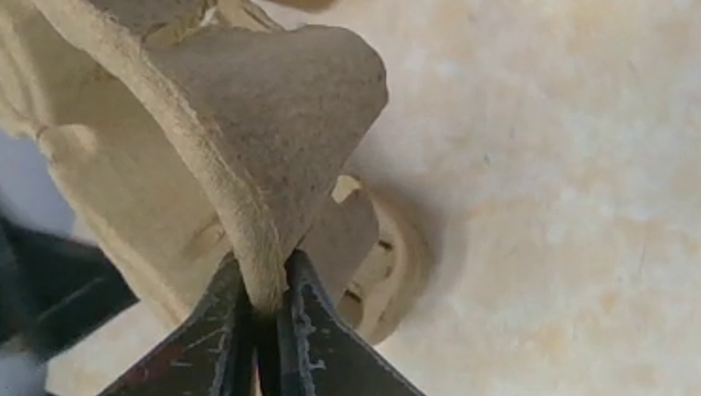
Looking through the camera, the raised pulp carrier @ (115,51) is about 11.3cm away.
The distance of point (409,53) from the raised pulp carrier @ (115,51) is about 54.8cm.
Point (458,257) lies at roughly 60.0cm from the camera.
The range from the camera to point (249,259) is 11.4cm.
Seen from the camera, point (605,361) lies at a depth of 53.0cm.
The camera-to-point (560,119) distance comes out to 56.6cm.
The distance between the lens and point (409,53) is 64.7cm.
